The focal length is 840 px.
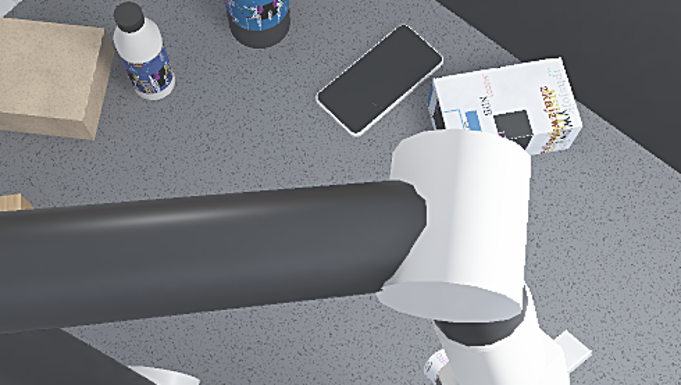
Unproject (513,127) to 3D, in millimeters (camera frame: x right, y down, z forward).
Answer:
(192, -72, 934)

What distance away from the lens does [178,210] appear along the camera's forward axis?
36.7cm

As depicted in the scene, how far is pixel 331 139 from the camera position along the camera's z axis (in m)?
0.992

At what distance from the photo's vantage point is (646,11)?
1.219 metres

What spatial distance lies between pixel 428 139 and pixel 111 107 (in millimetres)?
686

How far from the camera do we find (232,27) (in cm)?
102.0

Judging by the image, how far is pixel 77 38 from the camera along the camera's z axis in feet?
3.218

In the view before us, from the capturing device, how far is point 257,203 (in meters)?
0.375

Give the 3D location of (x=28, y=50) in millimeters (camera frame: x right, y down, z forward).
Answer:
(-360, -163, 974)

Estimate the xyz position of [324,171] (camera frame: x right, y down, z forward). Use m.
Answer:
(-0.019, -0.024, 0.976)

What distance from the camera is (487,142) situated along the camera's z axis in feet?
1.290

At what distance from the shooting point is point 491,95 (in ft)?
3.114

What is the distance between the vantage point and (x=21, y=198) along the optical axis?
914mm
